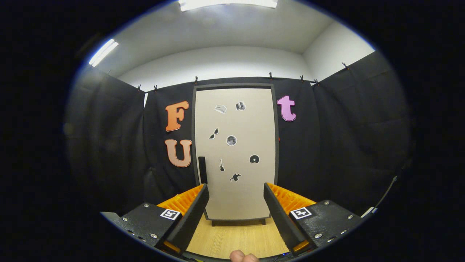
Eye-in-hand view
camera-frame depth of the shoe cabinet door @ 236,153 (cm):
47.8
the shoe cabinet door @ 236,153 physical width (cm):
35.0
